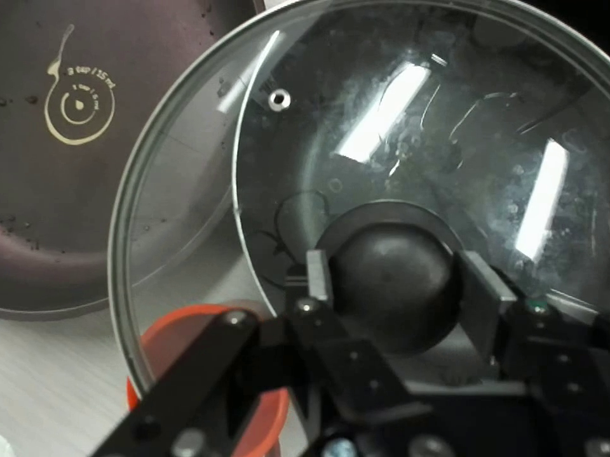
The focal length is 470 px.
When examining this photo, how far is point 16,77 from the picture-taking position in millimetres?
360

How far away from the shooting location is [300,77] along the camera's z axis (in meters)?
0.208

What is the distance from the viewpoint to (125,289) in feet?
0.668

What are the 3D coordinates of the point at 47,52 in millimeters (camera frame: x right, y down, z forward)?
(-197, -136, 358)

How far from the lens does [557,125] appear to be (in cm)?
20.2

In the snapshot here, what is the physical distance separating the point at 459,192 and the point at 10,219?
12.94 inches

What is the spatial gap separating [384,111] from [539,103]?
0.066m

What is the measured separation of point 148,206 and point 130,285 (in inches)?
1.41

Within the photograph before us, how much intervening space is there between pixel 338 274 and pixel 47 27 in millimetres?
334

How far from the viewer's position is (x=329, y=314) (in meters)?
0.122

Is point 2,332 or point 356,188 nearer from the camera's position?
point 356,188

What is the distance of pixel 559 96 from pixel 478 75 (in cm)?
3.6

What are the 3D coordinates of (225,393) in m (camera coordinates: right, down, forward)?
(-0.017, 0.035, 0.098)

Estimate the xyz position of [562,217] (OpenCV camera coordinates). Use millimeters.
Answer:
(110, -5, 200)

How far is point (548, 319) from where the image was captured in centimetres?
12.1

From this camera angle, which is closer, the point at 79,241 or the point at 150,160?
the point at 150,160

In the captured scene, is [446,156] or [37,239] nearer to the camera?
[446,156]

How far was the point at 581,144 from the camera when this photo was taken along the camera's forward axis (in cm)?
20.2

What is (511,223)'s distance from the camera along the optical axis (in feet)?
0.656

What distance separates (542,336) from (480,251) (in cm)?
9.0

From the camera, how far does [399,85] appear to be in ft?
0.668

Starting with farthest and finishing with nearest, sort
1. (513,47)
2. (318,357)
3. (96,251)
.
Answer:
(96,251)
(513,47)
(318,357)

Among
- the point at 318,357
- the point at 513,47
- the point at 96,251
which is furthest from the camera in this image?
the point at 96,251
